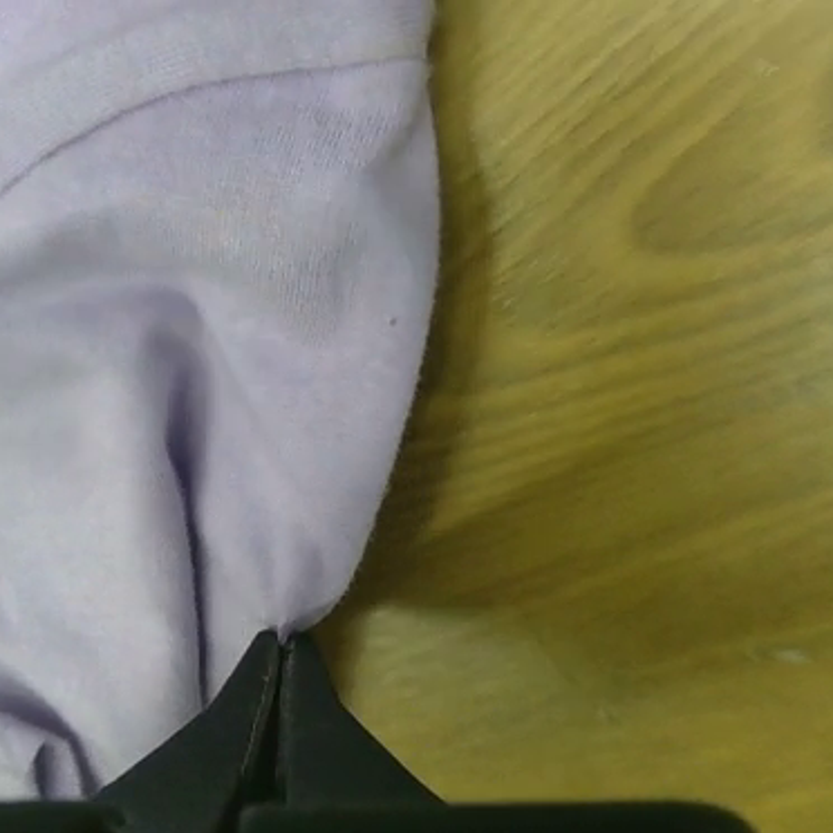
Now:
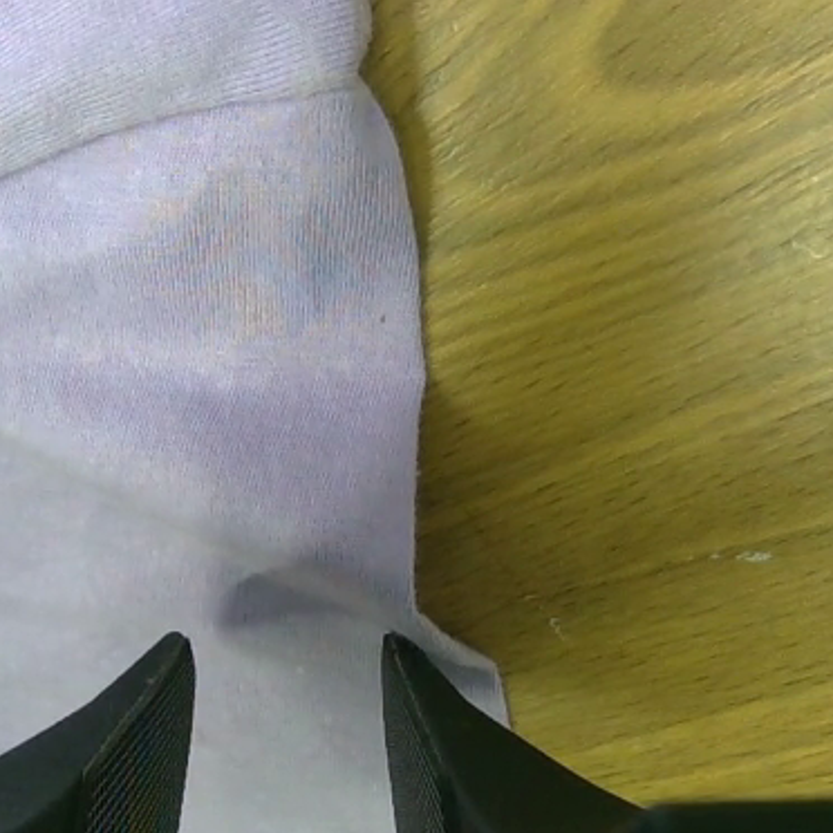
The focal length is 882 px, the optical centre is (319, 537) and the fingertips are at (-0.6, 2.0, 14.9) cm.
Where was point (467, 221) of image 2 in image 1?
[517, 361]
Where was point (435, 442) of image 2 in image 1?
[491, 549]
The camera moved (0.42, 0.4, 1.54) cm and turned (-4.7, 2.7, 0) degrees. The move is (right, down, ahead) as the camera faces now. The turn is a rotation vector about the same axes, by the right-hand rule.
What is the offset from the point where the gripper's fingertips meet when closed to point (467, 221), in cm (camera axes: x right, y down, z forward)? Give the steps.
Same point in image 1: (517, 361)
Lens distortion: small
Without the rotation = (517, 361) rotated by (4.7, -2.7, 0) degrees = (477, 286)
Disparity in y = 286 − 221 = 65 px
Pixels from centre = 286 − 537 = -251 px
Depth = (focal length × move down − pixels from centre × move ahead) / disparity = (882 × 0.4 − (-251) × 1.54) / 65 = (352.8 − (-386.54)) / 65 = 739.34 / 65 = 11.4 cm
Right of the camera = (x − centre x) × depth / focal length = (467 − 319) × 11.4 / 882 = 1.9 cm
Down from the camera = (y − centre y) × depth / focal length = (221 − 537) × 11.4 / 882 = -4.1 cm
Offset = (right, down, depth) − fingertips = (1.9, -4.1, 11.4) − (-0.6, 2.0, 14.9) = (2.5, -6.1, -3.5) cm
Between the fingers? no
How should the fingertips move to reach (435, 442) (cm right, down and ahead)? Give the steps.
Same point in image 1: (491, 549)
Lens distortion: small
Without the rotation = (491, 549) rotated by (4.7, -2.7, 0) degrees = (449, 477)
Disparity in y = 477 − 442 = 35 px
Pixels from centre = 477 − 537 = -60 px
Depth = (focal length × move down − pixels from centre × move ahead) / disparity = (882 × 0.4 − (-60) × 1.54) / 35 = (352.8 − (-92.4)) / 35 = 445.2 / 35 = 12.7 cm
Right of the camera = (x − centre x) × depth / focal length = (435 − 319) × 12.7 / 882 = 1.7 cm
Down from the camera = (y − centre y) × depth / focal length = (442 − 537) × 12.7 / 882 = -1.4 cm
Offset = (right, down, depth) − fingertips = (1.7, -1.4, 12.7) − (-0.6, 2.0, 14.9) = (2.3, -3.4, -2.2) cm
Between the fingers? no
